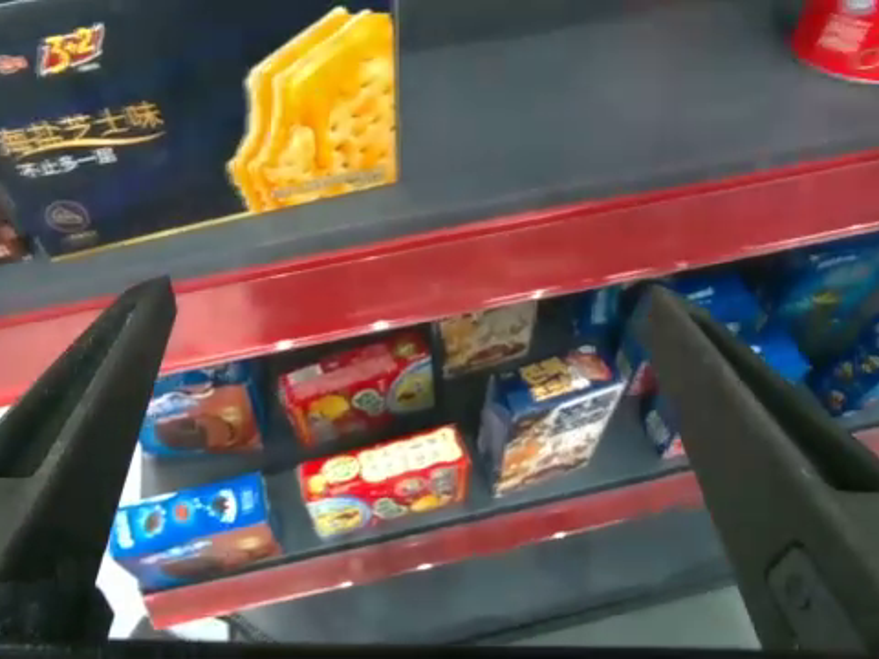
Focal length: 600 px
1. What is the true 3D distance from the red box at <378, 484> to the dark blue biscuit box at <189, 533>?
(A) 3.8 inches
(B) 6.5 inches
(B)
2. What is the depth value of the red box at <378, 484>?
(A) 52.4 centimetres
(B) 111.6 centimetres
(A)
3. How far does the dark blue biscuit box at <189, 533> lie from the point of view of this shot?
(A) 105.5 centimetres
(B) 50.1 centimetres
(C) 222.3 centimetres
(B)
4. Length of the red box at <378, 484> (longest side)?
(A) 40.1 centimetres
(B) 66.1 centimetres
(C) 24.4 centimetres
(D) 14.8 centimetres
(D)
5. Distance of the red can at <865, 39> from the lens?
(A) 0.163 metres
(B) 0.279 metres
(B)
